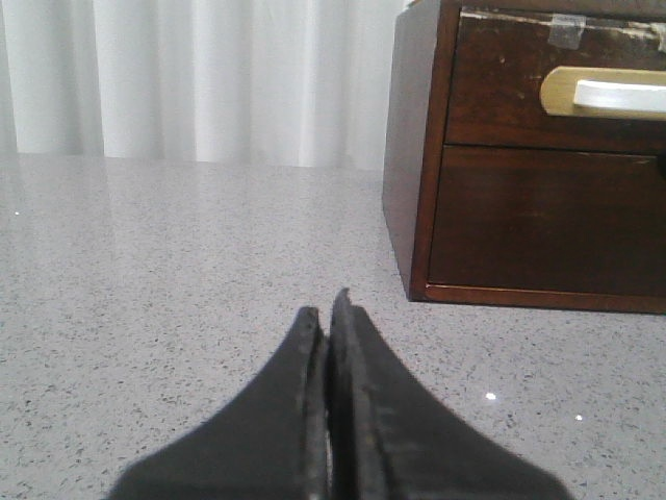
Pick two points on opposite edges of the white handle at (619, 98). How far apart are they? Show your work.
Physical span ≈ 1.4 cm
Endpoints: (619, 109), (621, 83)
Span in pixels = √((621 − 619)² + (109 − 83)²) = 26 px
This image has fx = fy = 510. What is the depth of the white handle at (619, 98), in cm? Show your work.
Depth = focal length × physical span ÷ span in pixels = 510 × 1.4 ÷ 26 = 27.5 cm
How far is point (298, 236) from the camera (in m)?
0.498
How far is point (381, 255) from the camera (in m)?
0.460
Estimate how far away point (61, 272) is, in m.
0.399
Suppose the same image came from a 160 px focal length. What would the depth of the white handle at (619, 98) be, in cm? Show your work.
Depth = focal length × physical span ÷ span in pixels = 160 × 1.4 ÷ 26 = 8.6 cm
